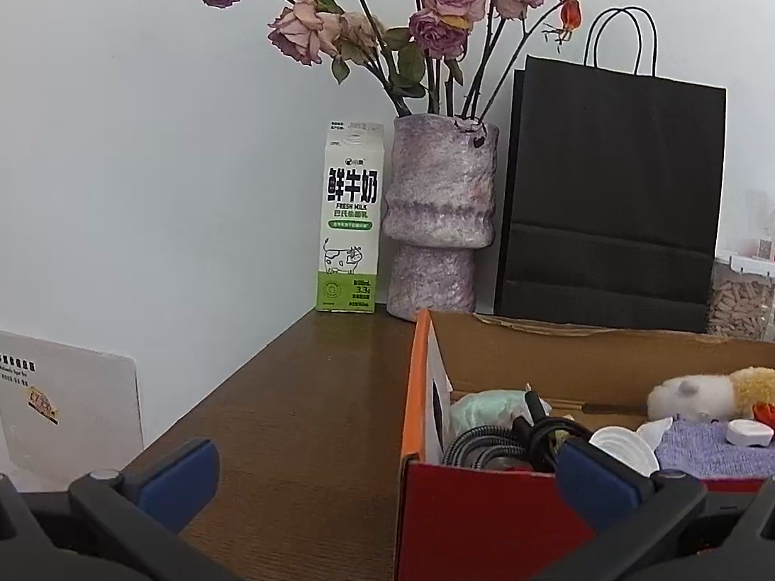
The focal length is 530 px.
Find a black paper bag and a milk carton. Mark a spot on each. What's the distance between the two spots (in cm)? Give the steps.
Black paper bag: pixel (610, 207), depth ≈ 56.0 cm
Milk carton: pixel (349, 221), depth ≈ 62.5 cm
Gap in the image plane ≈ 30.0 cm
Depth gap = 62.5 − 56.0 = 6.5 cm
Straight-line distance = √(gap in the image plane² + depth gap²) = √(30.0² + 6.5²) = 30.7 cm
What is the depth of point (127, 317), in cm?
82.1
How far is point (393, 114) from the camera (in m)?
0.678
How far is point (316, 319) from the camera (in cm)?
61.3
